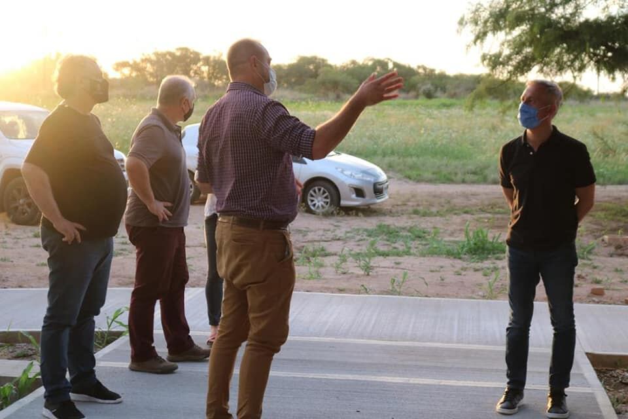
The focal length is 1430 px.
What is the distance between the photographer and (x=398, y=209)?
1057 inches

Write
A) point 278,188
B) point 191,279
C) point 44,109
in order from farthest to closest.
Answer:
point 44,109 > point 191,279 > point 278,188

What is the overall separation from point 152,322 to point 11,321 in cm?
231

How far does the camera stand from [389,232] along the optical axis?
21.8 meters

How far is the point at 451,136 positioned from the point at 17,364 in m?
45.8

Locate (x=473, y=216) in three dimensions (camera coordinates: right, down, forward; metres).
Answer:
(2.86, 0.12, 25.48)

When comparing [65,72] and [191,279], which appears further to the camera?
[191,279]

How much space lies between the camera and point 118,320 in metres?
10.9

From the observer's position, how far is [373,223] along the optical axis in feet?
77.9

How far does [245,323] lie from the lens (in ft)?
22.1

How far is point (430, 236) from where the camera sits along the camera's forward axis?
2138 cm

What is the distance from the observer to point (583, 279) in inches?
629

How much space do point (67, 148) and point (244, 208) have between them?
3.95 feet

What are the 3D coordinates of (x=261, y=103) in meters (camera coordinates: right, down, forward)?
(-0.23, -0.47, 6.31)

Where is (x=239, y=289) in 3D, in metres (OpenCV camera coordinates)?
(-0.35, 0.37, 6.62)

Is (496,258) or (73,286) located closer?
(73,286)

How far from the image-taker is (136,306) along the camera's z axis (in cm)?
880

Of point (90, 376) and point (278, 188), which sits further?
point (90, 376)

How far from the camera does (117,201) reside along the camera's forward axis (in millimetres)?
7461

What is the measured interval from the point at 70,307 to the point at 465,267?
10.3 m

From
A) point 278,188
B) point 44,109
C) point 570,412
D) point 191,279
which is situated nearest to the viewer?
point 278,188

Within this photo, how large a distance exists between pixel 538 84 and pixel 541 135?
0.29 m

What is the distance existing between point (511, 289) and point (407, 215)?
17722 mm
